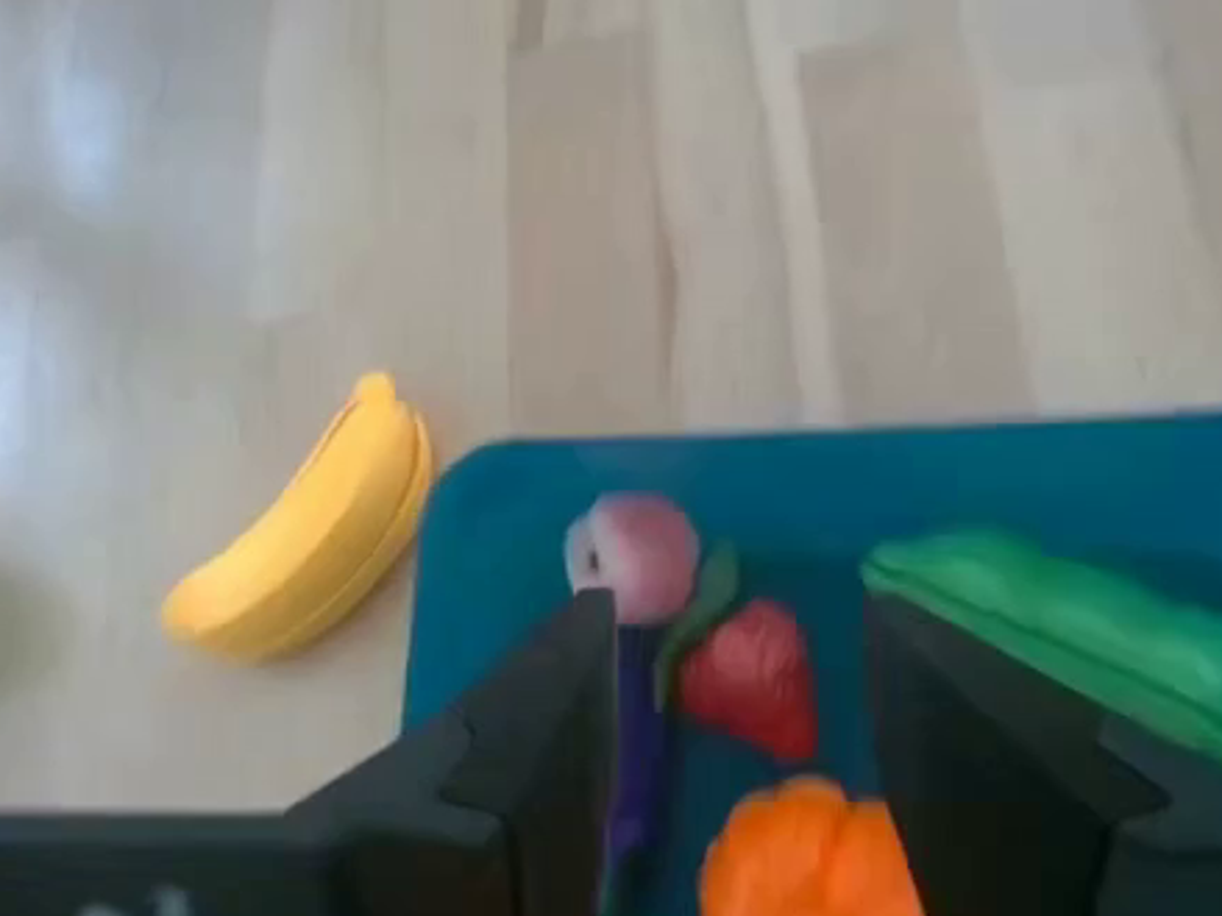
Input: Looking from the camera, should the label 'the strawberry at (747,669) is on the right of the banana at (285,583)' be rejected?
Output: no
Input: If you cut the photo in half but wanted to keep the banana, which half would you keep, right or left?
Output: left
